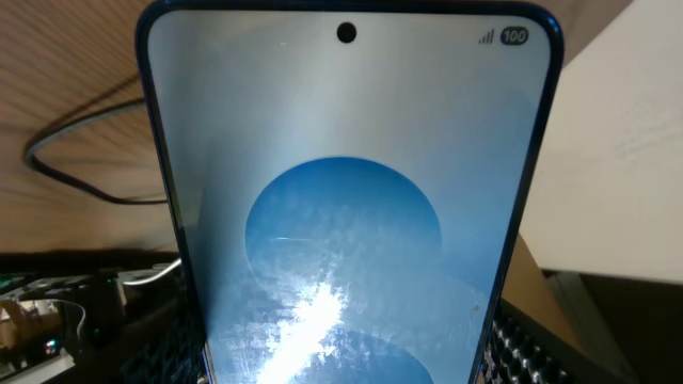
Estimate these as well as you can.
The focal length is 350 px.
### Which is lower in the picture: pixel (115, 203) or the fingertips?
the fingertips

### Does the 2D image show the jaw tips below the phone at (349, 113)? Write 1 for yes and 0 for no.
1

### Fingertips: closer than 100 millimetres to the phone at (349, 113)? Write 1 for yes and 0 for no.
1

